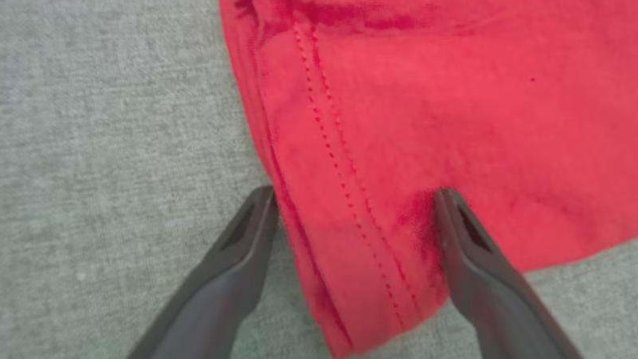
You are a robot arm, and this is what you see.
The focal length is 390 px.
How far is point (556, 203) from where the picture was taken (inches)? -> 4.1
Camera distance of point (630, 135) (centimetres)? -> 11.0
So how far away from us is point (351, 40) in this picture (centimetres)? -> 10.3
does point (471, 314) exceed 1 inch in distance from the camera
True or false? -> true
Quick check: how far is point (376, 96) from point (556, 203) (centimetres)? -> 5.9
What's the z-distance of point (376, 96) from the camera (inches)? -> 3.9
